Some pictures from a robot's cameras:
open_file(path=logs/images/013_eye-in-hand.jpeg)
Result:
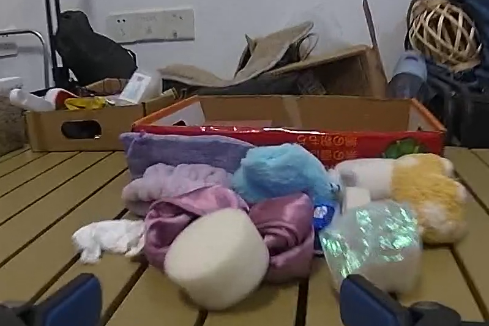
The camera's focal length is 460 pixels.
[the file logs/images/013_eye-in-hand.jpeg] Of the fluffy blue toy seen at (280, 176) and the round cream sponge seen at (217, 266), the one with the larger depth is the fluffy blue toy.
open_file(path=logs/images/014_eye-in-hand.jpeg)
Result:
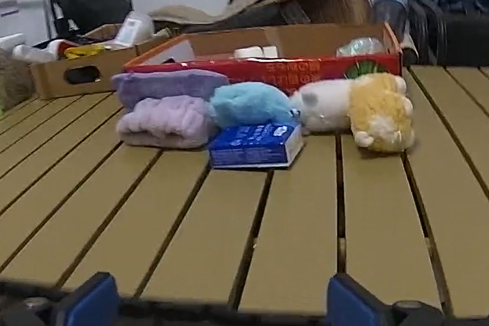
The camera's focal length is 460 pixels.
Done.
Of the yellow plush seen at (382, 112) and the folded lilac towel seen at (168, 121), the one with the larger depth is the folded lilac towel.
